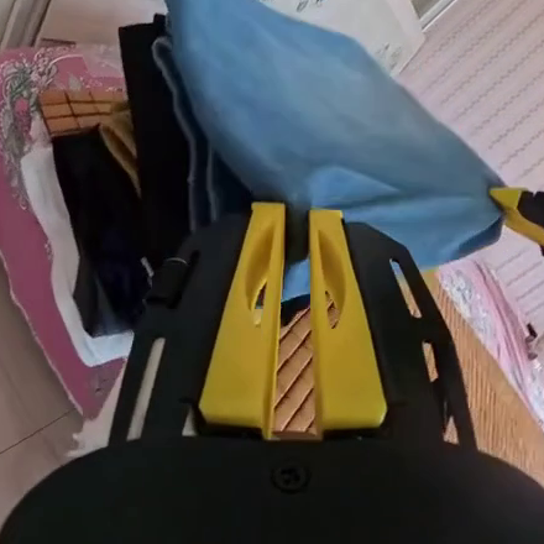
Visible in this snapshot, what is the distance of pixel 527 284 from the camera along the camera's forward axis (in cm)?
165.4

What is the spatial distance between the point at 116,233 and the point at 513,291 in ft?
6.802

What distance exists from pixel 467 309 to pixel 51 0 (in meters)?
1.197

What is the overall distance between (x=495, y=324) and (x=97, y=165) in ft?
4.220

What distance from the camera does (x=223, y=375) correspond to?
73mm

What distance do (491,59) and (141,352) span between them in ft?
6.679

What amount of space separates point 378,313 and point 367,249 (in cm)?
2.3

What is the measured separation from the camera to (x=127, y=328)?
28.3 cm

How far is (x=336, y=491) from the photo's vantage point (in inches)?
2.00

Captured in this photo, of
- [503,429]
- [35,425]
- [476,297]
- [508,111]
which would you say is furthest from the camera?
[508,111]

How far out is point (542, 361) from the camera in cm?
115.2

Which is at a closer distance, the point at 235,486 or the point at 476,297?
the point at 235,486

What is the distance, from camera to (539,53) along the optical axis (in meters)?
1.194

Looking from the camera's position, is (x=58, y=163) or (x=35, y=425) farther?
(x=35, y=425)

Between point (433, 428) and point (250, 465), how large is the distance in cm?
3.5

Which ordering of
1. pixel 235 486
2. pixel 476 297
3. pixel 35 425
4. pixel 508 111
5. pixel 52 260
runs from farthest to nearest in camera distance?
1. pixel 508 111
2. pixel 476 297
3. pixel 35 425
4. pixel 52 260
5. pixel 235 486

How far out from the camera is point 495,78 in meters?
1.368

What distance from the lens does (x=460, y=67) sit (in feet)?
4.714

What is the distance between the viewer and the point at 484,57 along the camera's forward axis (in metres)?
1.351

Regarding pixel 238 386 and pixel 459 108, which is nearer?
pixel 238 386

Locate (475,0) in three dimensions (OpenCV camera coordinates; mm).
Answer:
(1073, -1389, 1240)

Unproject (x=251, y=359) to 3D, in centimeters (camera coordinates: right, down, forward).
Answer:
(-0.5, 1.9, 7.6)

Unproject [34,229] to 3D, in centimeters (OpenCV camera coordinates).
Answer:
(-22.5, -3.0, 28.5)
